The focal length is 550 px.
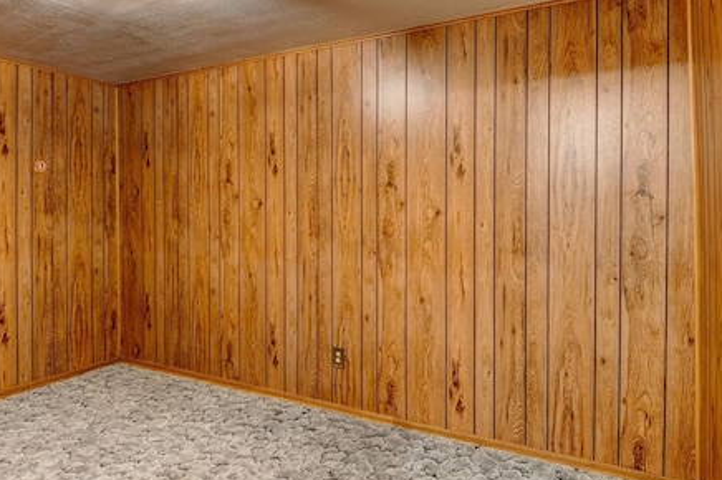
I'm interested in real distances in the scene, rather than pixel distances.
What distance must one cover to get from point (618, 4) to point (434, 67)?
0.91 metres

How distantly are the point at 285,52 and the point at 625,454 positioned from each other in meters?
2.94

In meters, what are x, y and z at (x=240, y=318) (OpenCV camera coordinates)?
(-0.84, 0.55, 3.78)

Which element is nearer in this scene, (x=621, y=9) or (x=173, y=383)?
(x=621, y=9)

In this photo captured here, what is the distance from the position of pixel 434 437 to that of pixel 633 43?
7.22ft

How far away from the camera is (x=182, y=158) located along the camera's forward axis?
402 cm

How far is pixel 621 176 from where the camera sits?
8.49 ft

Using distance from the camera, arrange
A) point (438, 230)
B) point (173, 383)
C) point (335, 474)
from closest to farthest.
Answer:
point (335, 474) → point (438, 230) → point (173, 383)

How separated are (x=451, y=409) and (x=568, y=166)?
4.67 ft

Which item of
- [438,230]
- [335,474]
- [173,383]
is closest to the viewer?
[335,474]

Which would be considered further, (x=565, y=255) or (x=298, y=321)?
(x=298, y=321)

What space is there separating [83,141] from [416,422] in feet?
10.4

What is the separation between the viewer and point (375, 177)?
323cm

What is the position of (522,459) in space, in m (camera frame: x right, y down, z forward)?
(0.81, 1.10, 2.77)

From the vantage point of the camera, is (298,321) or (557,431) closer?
(557,431)

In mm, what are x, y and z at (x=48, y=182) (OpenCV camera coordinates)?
(-2262, -412, 3872)

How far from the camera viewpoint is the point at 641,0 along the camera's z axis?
2544 mm

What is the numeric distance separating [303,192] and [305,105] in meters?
0.55

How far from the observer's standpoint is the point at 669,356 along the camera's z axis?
2.52m

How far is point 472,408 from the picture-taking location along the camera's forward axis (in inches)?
116

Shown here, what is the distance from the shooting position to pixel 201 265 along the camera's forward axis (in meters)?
3.95

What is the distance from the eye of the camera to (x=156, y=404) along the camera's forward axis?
3460mm

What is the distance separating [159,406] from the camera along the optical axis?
3432 mm
